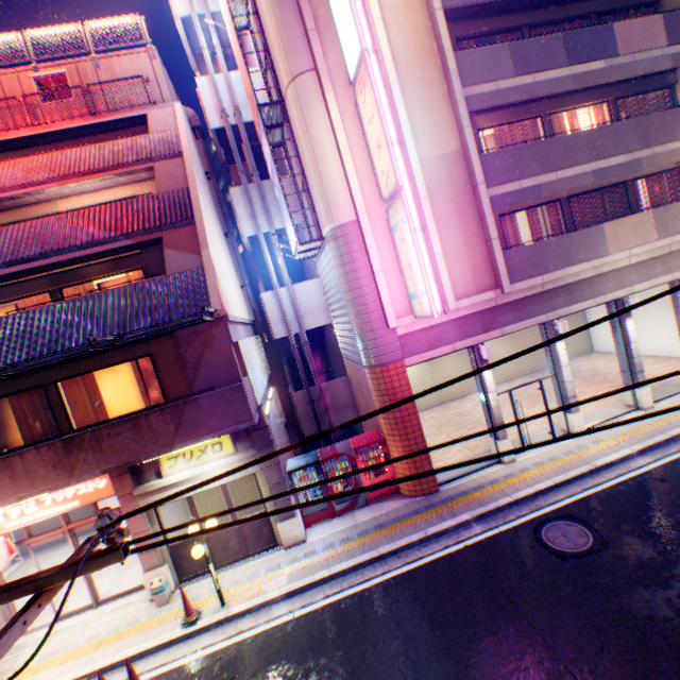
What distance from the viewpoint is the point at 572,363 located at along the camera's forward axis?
19344 millimetres

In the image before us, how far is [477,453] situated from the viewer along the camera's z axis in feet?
41.8

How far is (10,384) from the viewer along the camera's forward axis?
9.45 m

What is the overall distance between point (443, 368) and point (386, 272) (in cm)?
1018

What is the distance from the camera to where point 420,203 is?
1041 centimetres

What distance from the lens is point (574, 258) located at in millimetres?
11430

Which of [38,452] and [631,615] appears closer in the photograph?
[631,615]

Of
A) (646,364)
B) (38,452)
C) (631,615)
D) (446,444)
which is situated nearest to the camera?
(446,444)

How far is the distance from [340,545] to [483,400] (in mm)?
6495

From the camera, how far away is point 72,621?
9.97 meters

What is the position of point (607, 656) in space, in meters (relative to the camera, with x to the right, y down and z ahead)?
(4.45, 5.26, 5.66)

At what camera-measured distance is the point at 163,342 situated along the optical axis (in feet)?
33.0

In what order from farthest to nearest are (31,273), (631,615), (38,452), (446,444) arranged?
(31,273)
(38,452)
(631,615)
(446,444)

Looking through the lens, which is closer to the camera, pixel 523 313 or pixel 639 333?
pixel 523 313

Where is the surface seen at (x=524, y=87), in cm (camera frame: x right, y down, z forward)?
(592, -811, 1092)

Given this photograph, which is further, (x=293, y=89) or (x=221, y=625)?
(x=293, y=89)

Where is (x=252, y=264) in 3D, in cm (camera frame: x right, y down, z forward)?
(-629, -545, 2441)

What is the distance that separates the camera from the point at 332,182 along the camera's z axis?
33.7 ft

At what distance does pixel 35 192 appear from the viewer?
11.8m

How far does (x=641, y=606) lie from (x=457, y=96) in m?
13.2

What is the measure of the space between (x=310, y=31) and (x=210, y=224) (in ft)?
21.2

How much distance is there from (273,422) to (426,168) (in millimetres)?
10254

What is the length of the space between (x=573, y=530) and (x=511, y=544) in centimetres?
151
